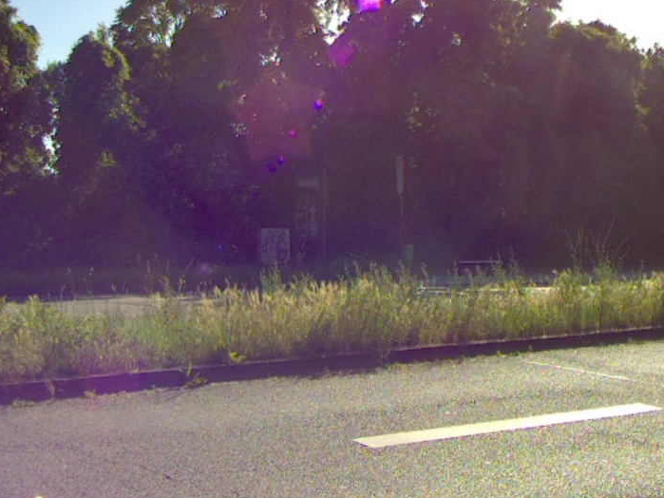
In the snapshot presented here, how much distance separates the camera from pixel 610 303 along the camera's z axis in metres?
12.9

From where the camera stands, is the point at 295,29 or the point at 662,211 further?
the point at 662,211

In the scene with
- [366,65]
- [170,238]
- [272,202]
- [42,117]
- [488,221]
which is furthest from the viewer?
[488,221]

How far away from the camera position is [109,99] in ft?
96.2

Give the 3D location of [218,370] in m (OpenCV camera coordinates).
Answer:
(-1.03, 1.03, 8.31)

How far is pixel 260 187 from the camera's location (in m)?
32.6

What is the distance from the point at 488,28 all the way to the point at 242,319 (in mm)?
29844

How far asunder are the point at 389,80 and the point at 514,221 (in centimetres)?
824

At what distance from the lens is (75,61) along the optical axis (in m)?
31.0

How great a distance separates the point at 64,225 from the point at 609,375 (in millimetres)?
22309

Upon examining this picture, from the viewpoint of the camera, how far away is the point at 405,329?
10.4m

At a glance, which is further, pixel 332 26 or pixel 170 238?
pixel 332 26

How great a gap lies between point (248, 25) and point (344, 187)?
21.2 ft

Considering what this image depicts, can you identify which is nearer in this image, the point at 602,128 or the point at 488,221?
the point at 602,128

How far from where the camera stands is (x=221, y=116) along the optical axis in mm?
30871

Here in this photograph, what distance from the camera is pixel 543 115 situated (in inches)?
1507

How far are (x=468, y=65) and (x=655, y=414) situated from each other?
3000 cm

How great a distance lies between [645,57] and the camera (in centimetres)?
4522

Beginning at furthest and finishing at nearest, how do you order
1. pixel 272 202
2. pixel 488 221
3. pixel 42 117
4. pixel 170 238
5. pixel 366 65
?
pixel 488 221 → pixel 366 65 → pixel 272 202 → pixel 170 238 → pixel 42 117

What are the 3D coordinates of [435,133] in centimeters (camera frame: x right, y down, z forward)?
(430, -470, 4000)

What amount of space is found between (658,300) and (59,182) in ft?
71.0

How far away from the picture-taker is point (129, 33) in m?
45.9

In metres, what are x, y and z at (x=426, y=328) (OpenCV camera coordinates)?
(1.03, 0.84, 10.61)
